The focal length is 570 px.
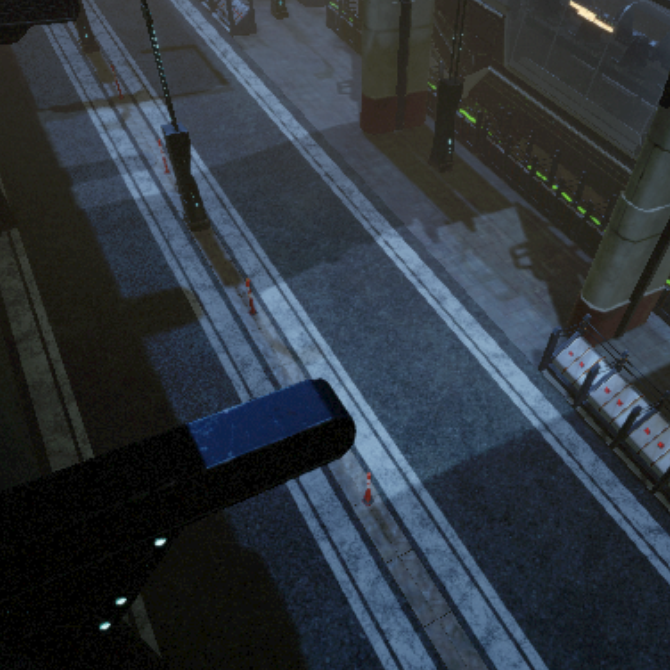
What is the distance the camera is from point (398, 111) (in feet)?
63.5

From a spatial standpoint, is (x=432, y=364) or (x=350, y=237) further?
(x=350, y=237)

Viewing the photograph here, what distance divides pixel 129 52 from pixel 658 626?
24541 millimetres

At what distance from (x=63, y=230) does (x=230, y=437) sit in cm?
1259

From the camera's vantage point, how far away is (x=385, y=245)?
15.7 m

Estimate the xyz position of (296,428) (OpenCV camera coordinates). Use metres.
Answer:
(-0.33, 0.89, 5.38)

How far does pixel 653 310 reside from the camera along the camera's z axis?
539 inches

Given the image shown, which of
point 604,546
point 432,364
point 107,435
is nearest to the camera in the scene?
point 604,546

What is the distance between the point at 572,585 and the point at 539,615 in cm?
86

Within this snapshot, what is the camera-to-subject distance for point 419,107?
1962cm

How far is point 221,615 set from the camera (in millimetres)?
8865

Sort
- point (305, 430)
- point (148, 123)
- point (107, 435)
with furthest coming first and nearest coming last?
point (148, 123) → point (107, 435) → point (305, 430)

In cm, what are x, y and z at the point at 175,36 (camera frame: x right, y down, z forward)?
(-565, -1094, 2473)

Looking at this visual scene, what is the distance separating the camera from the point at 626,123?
660 inches

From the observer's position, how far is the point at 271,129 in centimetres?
1991

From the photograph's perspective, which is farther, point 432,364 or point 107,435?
point 432,364

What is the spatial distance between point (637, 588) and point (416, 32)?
16.3 m

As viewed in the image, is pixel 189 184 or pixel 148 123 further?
pixel 148 123

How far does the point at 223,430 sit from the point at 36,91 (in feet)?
64.6

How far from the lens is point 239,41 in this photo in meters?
24.6

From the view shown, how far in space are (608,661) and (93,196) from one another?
54.0ft

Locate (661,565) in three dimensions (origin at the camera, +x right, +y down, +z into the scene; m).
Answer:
(5.85, 4.10, 8.96)

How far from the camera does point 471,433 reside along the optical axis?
36.7 ft
